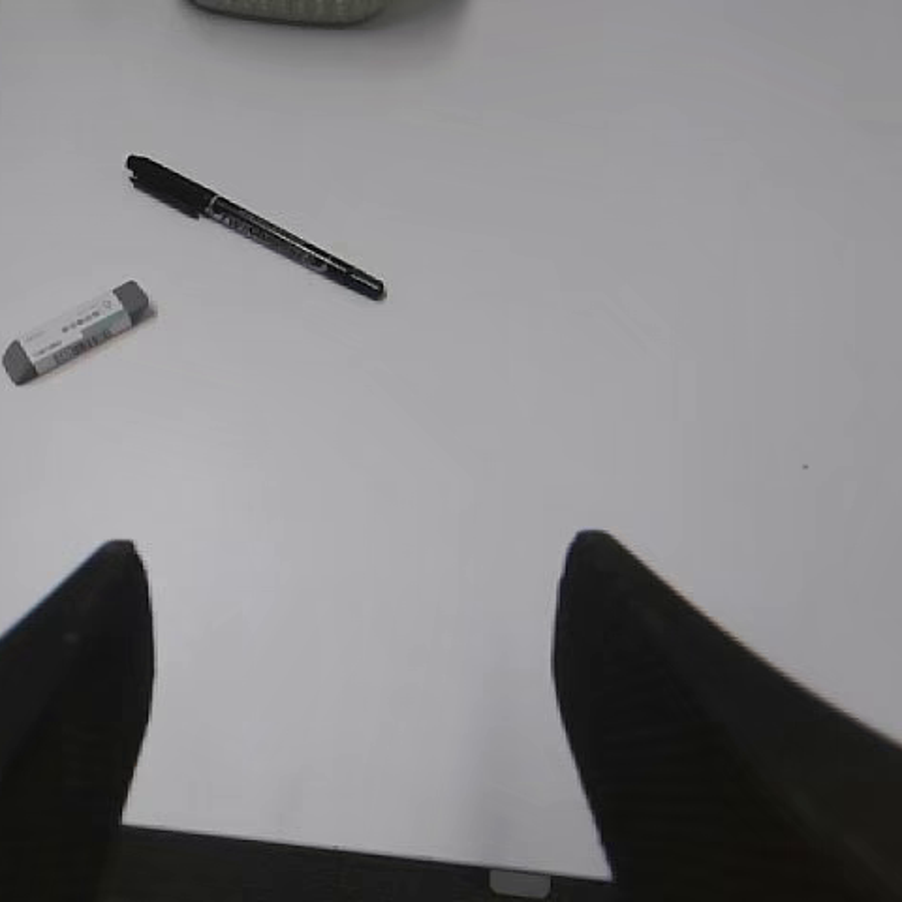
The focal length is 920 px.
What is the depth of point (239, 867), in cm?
30.6
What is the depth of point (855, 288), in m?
0.411
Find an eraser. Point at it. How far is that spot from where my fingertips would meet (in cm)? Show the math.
Where the fingertips would meet: at (357, 608), depth ≈ 12.1 cm
Eraser: at (77, 331), depth ≈ 38.6 cm
Ahead = object depth − fingertip depth = 38.6 − 12.1 = 26.5 cm
Right of the fingertips ≈ -11.9 cm
Down from the fingertips ≈ -6.0 cm
Total distance = √(ahead² + right² + down²) = √(26.5² + (-11.9)² + (-6.0)²) = 29.7 cm
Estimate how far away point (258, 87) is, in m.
0.466
